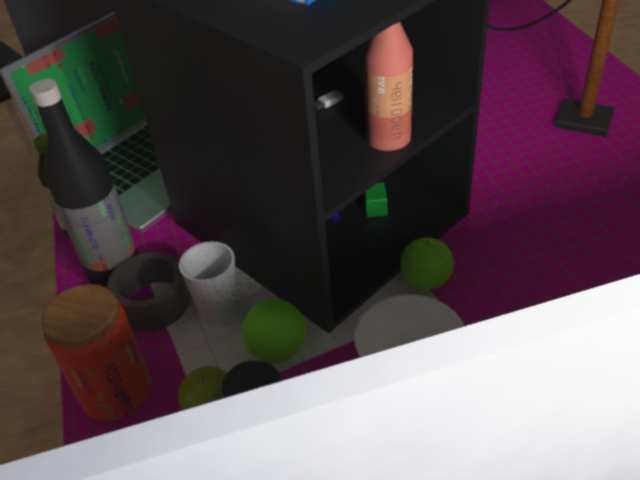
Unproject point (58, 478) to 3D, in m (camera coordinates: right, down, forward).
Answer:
(-0.118, 0.108, 0.319)

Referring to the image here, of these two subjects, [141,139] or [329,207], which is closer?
[329,207]

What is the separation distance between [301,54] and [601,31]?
619 millimetres

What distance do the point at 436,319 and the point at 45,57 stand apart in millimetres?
706

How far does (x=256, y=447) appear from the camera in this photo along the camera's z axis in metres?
0.344

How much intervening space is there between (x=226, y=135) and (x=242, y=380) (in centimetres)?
27.3

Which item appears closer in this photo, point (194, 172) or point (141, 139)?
point (194, 172)

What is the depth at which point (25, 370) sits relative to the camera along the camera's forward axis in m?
1.798

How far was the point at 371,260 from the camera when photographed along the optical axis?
96.1cm

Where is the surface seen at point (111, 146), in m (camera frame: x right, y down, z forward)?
(-0.355, -0.159, 1.202)

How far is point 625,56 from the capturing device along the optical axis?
2.677m

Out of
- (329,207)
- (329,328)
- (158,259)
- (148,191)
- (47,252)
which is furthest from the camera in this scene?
(47,252)

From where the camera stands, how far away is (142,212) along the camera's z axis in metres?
1.070

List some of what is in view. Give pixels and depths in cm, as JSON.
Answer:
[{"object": "USB stick", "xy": [328, 99], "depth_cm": 90.6}, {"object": "bottle", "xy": [388, 89], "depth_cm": 77.7}]

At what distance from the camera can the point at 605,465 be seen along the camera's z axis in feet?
1.611

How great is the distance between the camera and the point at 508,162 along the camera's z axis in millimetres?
1114

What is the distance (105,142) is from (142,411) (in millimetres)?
543

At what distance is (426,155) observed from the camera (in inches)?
39.82
